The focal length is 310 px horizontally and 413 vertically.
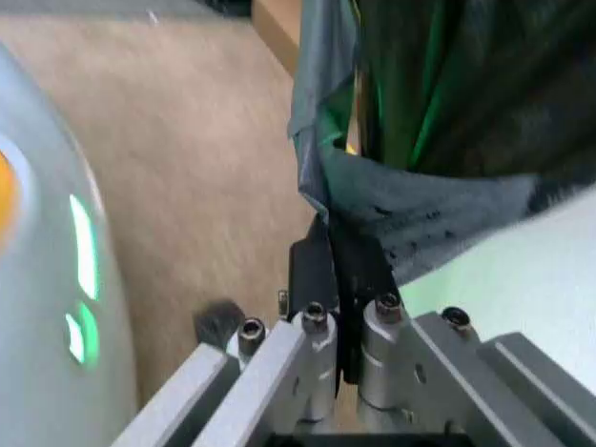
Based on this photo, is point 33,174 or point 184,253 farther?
point 184,253

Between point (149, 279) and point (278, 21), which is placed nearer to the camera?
point (149, 279)

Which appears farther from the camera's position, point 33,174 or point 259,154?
point 259,154

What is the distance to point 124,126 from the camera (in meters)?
0.503

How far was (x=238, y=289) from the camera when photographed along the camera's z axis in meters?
0.404

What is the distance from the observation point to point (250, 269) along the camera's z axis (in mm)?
419

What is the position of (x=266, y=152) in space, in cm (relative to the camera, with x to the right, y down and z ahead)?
(-5.4, -9.3, 53.5)

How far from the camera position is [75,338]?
0.184 meters

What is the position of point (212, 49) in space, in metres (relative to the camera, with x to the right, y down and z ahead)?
(-0.172, -0.263, 0.621)

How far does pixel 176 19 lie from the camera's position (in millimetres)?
642

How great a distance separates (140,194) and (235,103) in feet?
0.703

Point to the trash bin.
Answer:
[527,283]

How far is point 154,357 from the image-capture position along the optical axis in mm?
352

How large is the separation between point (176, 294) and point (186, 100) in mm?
286

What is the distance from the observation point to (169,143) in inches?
19.76

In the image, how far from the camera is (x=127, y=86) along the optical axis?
1.783 feet

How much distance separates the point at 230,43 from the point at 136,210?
0.348 metres

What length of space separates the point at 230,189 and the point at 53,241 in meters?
0.300
